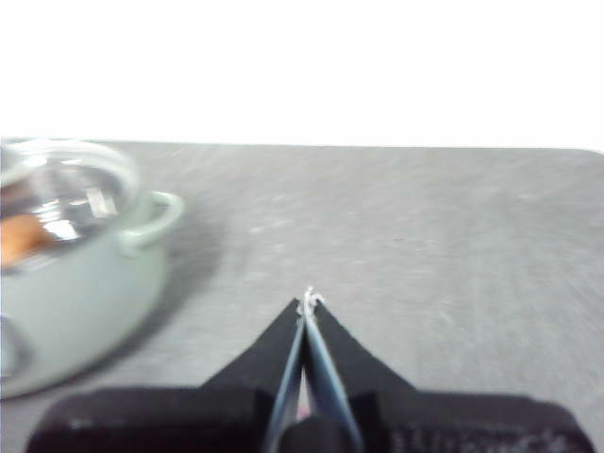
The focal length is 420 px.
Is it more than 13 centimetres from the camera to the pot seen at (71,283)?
yes
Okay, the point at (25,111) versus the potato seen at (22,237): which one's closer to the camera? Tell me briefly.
The potato seen at (22,237), it seems.
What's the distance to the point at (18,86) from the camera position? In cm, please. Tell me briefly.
76.3 centimetres from the camera.
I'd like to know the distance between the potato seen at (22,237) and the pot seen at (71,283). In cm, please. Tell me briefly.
Roughly 11.3 centimetres.
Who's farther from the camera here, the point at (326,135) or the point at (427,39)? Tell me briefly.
Looks like the point at (326,135).
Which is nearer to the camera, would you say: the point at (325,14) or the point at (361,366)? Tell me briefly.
Looks like the point at (361,366).
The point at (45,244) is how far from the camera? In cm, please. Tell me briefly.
It's about 41.1 centimetres away.
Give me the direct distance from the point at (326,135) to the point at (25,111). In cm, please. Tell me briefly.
Looks like 56.1 centimetres.
